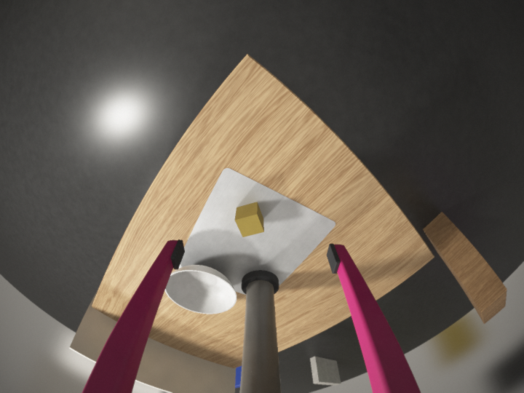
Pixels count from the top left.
gripper tip distance to the block at x=249, y=219: 28.2cm
range to the point at x=359, y=172 from gripper tips: 34.3cm
lateral correction for the point at x=159, y=199: Left: 19.3cm
depth to the point at x=159, y=199: 42.5cm
the point at x=263, y=207 lateral displacement relative to the gripper: Right: 0.8cm
